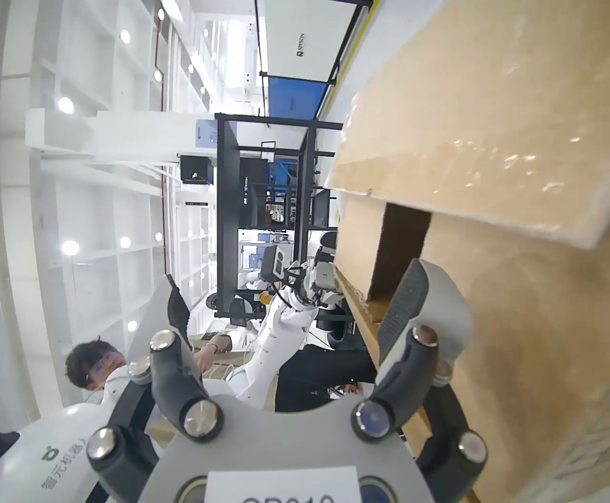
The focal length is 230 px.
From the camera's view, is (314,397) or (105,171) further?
(105,171)

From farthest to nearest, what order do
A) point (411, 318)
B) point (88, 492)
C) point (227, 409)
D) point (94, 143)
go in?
point (94, 143) → point (88, 492) → point (411, 318) → point (227, 409)

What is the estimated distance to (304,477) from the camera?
0.159 feet

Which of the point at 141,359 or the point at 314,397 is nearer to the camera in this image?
the point at 141,359

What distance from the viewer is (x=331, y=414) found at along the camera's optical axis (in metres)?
0.061

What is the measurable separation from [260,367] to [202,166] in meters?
3.725

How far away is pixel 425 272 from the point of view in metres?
0.090

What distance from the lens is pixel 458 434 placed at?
0.224 feet

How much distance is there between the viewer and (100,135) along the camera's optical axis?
323.9cm

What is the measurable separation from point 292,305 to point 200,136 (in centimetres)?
387.4

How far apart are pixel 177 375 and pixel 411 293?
3.43 inches

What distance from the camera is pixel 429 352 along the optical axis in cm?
7.2

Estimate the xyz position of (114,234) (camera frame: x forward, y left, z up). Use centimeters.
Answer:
(396.6, 314.9, 36.8)

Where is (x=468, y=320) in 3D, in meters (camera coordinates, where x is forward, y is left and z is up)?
(0.079, -0.061, -0.023)

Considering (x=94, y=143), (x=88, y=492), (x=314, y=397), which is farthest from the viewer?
(x=94, y=143)

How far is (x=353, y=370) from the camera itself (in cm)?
95.4

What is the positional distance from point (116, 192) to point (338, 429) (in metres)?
5.083

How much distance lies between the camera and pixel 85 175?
333.4 cm

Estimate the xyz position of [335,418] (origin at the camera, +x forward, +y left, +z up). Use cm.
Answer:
(6.0, -1.0, -4.3)

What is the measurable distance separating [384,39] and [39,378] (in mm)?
4869

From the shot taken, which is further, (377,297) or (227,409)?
(377,297)

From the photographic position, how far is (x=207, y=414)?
0.187 feet

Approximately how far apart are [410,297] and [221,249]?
844 millimetres
